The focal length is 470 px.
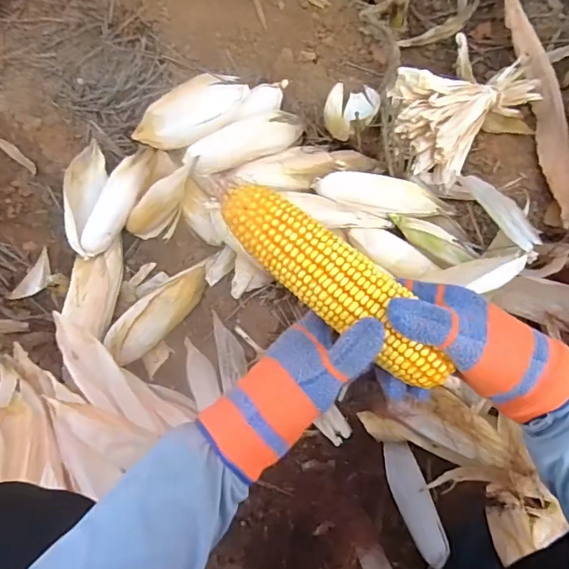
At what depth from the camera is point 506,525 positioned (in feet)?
1.898

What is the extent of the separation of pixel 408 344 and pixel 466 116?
62.3cm

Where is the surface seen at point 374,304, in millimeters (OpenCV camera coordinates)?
(57, 13, 297)

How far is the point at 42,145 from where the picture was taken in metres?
0.979

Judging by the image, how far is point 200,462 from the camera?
0.281m

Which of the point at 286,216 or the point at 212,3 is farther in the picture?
the point at 212,3

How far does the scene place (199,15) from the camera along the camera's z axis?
998 mm

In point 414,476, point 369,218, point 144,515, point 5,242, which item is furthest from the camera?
point 5,242

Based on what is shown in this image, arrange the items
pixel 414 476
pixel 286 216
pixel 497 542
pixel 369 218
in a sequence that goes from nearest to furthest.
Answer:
pixel 286 216 → pixel 497 542 → pixel 414 476 → pixel 369 218

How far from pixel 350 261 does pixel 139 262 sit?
67.9cm

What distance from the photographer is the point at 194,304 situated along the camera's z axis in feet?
2.707

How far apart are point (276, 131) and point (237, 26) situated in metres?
0.331

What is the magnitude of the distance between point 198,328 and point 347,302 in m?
0.567

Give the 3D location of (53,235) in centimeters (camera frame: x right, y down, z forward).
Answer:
(-46.6, -9.8, 95.0)

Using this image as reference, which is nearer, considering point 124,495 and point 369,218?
point 124,495

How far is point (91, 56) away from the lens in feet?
3.440

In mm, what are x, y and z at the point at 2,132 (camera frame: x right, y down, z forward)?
(-599, -323, 1005)

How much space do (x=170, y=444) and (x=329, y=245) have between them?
0.161 metres

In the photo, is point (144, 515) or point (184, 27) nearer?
point (144, 515)

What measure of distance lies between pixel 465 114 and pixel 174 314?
0.594 metres

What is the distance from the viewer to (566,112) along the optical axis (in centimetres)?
81.4

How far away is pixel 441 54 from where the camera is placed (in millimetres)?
1004

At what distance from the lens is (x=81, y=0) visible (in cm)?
106.4
